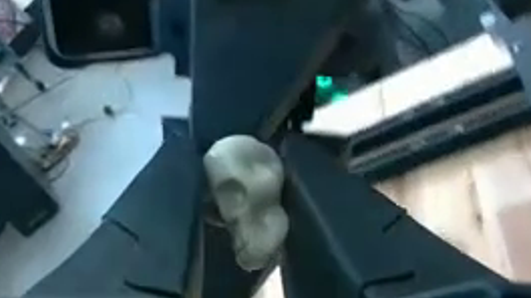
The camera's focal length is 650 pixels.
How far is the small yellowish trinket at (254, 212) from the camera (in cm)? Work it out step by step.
Real size: about 2.0 cm
Edge pixels: (236, 136), (268, 267)
Size in the image = sqrt((268 - 236)^2 + (267 - 136)^2) = 135 px
Distance = focal length * real size / size in the image = 650 * 2.0 / 135 = 9.6 cm
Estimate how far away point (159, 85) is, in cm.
417.2
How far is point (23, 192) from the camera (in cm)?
350.7
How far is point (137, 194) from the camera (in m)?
0.081
